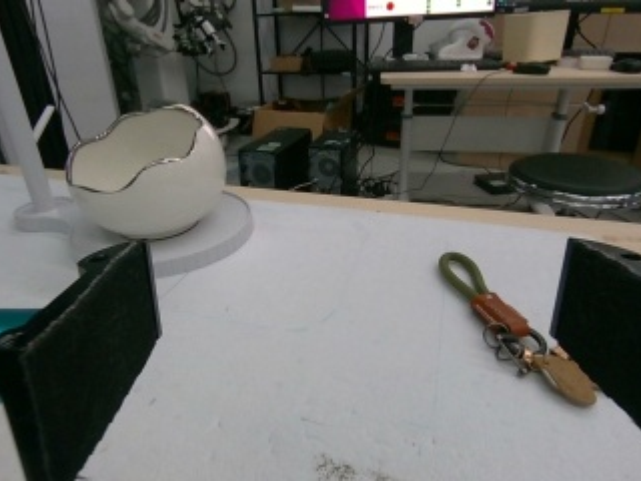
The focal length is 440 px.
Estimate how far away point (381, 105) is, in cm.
276.8
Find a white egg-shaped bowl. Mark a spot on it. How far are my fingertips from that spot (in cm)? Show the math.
Where the fingertips would meet: at (342, 265), depth ≈ 11.2 cm
White egg-shaped bowl: at (145, 171), depth ≈ 32.7 cm
Ahead = object depth − fingertip depth = 32.7 − 11.2 = 21.5 cm
Right of the fingertips ≈ -13.1 cm
Down from the fingertips ≈ -5.8 cm
Straight-line distance = √(ahead² + right² + down²) = √(21.5² + (-13.1)² + (-5.8)²) = 25.8 cm
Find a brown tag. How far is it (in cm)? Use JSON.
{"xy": [511, 325], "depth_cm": 26.7}
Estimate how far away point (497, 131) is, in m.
1.84
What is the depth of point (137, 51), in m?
2.68
